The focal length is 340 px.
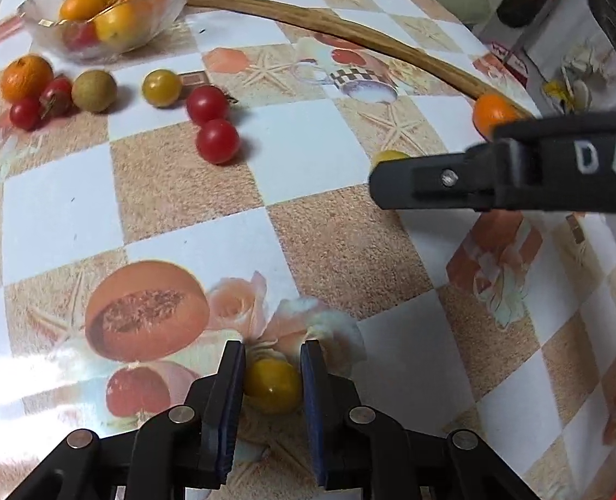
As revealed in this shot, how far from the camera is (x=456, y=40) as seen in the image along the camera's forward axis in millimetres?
290

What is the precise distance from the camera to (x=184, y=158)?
15.3cm

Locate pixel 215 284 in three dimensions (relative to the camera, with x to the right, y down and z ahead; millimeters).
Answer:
(-38, 14, 134)

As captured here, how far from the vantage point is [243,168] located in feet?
0.521

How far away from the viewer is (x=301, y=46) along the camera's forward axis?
0.213 metres

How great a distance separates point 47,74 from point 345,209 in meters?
0.195

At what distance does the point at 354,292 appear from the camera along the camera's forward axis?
148 mm

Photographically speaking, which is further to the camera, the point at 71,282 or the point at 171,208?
the point at 171,208

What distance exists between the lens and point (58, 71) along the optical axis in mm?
159

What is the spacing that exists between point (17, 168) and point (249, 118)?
0.442 ft

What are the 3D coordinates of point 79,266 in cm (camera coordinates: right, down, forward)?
(-9.8, 0.6, 12.1)

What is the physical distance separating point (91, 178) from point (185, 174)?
0.049m

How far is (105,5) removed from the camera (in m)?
0.166

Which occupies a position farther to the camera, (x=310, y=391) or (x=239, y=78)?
(x=239, y=78)

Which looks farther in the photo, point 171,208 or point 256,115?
point 256,115

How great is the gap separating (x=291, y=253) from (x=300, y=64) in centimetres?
13.8

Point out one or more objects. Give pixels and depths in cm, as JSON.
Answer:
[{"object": "yellow cherry tomato", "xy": [273, 385], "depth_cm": 10.9}, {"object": "table", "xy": [52, 230], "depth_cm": 12.3}]

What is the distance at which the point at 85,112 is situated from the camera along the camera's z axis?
0.496 feet
